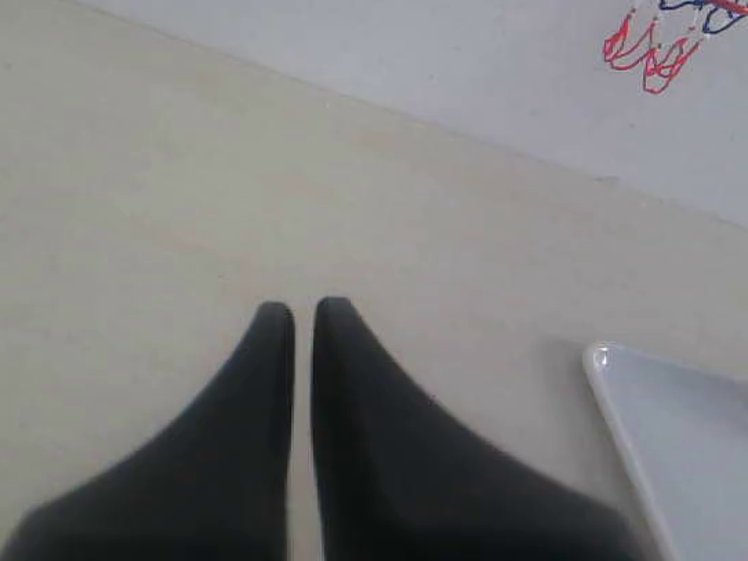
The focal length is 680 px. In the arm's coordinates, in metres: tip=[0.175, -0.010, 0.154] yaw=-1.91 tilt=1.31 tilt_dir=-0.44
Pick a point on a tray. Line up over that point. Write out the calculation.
Tray: at (672, 451)
Going straight down, the gripper lands: below the picture
Offset right in the picture: about 0.295 m
Offset up in the picture: about 0.162 m
Picture right, in the arm's axes = (cos(yaw), sin(yaw)) = (cos(-1.91), sin(-1.91)) = (-0.333, -0.943)
Picture up, in the arm's axes = (-sin(yaw), cos(yaw)) = (0.943, -0.333)
Move = offset right * picture right + offset up * picture up = 0.295 * (-0.333, -0.943) + 0.162 * (0.943, -0.333) = (0.055, -0.332) m
Target = tip + move = (0.175, -0.010) + (0.055, -0.332) = (0.230, -0.342) m
Length of the move = sqrt(0.055^2 + (-0.332)^2) = 0.337 m
Lined up to begin with (within 0.02 m)? 0.337 >= 0.02, so no
